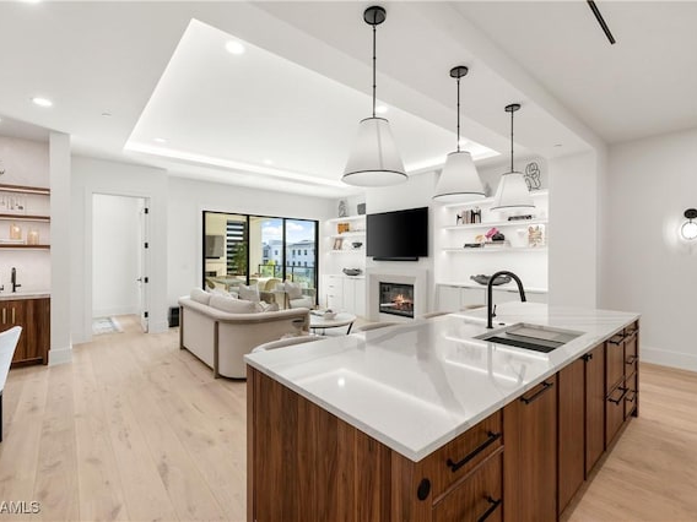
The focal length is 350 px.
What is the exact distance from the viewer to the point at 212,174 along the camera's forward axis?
633cm

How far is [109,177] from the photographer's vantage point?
5.33 m

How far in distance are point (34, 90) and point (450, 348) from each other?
4.05 meters

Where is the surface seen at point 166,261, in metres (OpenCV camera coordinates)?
(-3.04, 0.01, 5.79)

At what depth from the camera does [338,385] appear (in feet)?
3.97

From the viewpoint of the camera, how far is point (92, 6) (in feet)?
6.73

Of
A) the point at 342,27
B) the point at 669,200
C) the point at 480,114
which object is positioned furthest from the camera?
the point at 669,200

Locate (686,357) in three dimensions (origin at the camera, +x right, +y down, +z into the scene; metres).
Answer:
(3.89, 1.11, 4.02)

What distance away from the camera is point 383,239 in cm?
679

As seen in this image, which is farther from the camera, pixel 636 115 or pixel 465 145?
pixel 465 145

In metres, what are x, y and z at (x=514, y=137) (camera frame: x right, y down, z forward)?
(1.79, -1.33, 3.75)

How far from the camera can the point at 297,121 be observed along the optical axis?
4193mm

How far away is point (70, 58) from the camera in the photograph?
258 cm

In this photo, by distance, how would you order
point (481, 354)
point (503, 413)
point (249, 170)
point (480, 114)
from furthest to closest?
1. point (249, 170)
2. point (480, 114)
3. point (481, 354)
4. point (503, 413)

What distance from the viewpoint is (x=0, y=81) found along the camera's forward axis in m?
2.91

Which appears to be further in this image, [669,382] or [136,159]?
[136,159]

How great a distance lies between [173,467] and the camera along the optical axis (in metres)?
2.17

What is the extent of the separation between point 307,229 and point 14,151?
18.0 ft

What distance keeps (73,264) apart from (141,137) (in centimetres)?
207

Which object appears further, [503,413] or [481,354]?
[481,354]

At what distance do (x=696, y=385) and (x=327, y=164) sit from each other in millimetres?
5551

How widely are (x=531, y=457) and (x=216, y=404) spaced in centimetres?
257

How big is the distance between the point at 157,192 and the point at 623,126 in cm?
652
